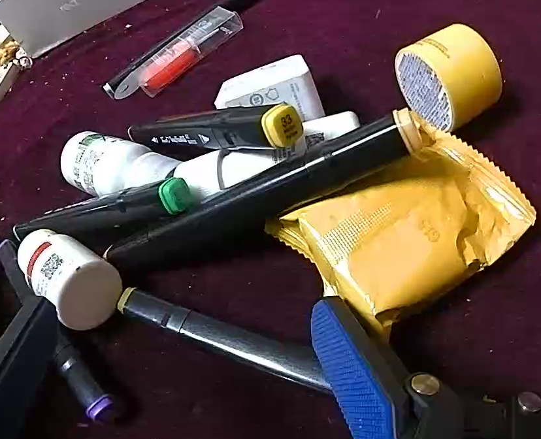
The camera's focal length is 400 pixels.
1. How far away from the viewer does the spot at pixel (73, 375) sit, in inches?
5.5 inches.
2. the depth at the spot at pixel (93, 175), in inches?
7.3 inches.
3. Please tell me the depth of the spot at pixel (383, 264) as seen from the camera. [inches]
4.6 inches.
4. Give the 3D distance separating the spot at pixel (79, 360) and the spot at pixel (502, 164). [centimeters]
19.1 centimeters.
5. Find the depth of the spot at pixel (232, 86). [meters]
0.191 meters.
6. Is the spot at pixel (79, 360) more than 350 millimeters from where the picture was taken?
No.
